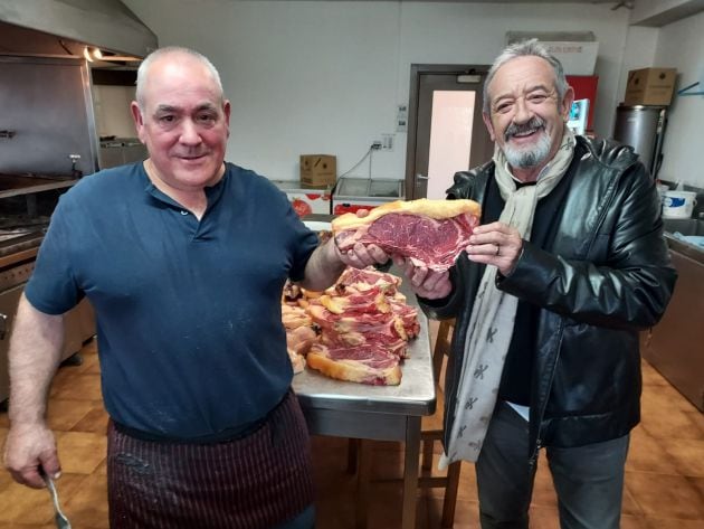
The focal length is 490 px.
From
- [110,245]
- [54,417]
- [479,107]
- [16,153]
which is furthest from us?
[479,107]

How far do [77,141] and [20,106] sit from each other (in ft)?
1.66

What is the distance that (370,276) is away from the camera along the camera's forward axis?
7.23ft

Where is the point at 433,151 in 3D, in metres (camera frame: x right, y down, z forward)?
(0.97, -1.35, 5.83)

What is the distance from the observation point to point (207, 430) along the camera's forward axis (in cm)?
127

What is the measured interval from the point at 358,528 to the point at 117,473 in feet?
3.98

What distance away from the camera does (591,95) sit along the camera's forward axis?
4.94 meters

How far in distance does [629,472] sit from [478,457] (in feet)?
4.79

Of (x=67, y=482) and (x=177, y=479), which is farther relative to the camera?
(x=67, y=482)

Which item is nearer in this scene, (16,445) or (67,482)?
(16,445)

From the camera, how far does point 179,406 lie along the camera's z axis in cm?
124

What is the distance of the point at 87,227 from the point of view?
1190 mm

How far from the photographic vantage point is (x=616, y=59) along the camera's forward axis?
212 inches

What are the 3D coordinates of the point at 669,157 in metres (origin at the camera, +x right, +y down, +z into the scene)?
(3.07, -1.04, 4.71)

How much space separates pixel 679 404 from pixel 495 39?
161 inches

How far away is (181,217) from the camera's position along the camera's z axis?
123 cm

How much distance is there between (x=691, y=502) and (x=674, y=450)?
1.48 ft

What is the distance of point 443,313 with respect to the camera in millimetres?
1510

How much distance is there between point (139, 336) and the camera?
1201mm

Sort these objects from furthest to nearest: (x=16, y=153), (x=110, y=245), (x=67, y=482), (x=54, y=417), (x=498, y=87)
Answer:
(x=16, y=153)
(x=54, y=417)
(x=67, y=482)
(x=498, y=87)
(x=110, y=245)

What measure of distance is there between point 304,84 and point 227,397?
5.12 m

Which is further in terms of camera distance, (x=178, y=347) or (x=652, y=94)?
(x=652, y=94)

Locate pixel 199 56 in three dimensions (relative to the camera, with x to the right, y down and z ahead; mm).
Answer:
(-388, -528, 1238)
